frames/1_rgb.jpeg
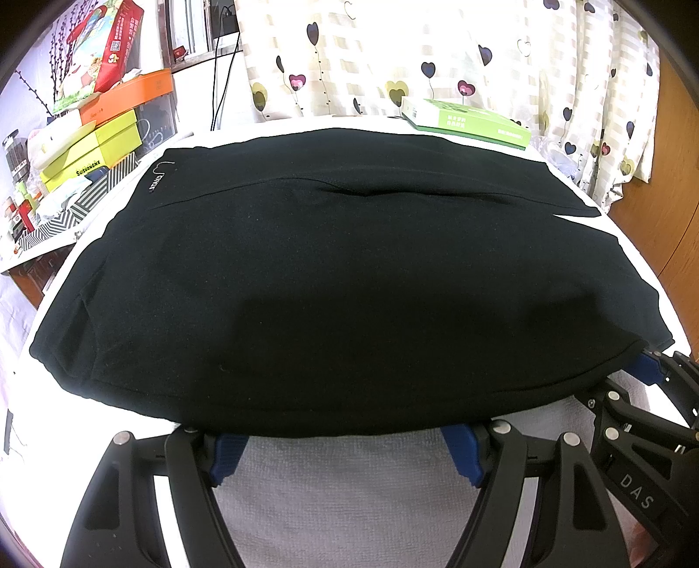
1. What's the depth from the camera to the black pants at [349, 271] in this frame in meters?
0.15 meters
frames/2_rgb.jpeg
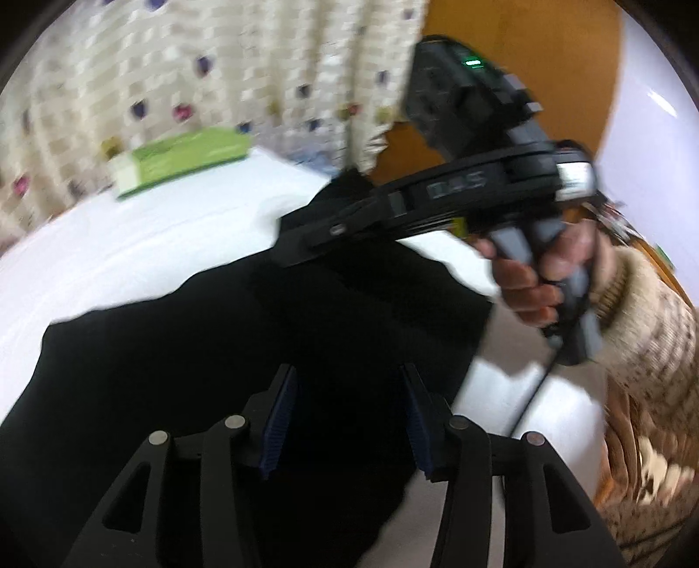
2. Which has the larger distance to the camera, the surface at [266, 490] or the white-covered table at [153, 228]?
the white-covered table at [153, 228]
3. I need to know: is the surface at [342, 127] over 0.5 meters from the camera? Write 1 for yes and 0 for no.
1
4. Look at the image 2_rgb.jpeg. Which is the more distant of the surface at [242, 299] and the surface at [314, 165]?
the surface at [314, 165]
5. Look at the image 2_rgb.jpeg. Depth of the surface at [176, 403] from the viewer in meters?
0.11 meters
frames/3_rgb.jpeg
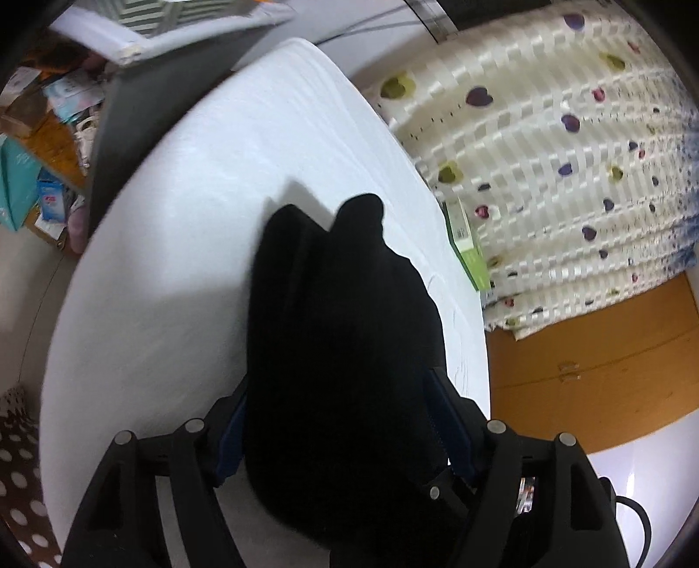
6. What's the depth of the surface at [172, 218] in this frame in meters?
0.10 meters
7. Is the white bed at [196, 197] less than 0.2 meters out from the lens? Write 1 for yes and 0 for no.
1
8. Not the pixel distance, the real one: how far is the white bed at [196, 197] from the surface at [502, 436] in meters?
0.16 meters
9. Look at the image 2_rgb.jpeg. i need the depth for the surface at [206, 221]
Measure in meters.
0.25 meters
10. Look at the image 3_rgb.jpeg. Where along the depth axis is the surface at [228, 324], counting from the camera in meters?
0.11 meters
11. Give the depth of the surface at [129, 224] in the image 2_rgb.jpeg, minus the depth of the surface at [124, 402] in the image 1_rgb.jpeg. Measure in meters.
0.14 meters
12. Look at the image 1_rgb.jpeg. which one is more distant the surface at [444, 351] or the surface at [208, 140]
the surface at [208, 140]
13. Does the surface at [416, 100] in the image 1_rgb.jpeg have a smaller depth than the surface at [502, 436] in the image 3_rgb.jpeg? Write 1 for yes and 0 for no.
0
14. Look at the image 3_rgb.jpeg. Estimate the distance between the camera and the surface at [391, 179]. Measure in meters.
0.33 meters
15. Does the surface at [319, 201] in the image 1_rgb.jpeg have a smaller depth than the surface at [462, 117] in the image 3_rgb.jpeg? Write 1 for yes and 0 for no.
1
